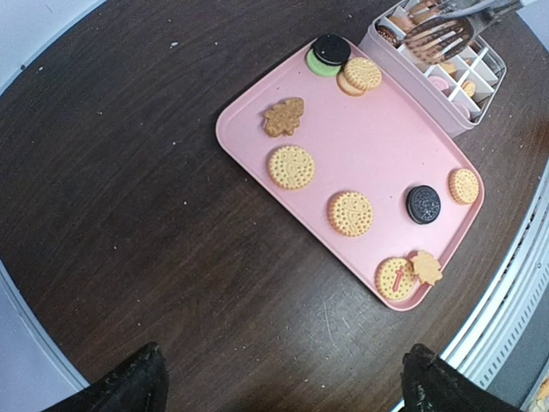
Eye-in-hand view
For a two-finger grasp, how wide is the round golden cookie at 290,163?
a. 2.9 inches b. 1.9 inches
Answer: b
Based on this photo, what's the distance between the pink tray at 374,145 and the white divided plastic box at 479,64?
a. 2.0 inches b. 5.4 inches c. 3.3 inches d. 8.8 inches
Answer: d
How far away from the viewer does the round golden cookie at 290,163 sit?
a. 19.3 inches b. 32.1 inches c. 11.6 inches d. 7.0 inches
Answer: c
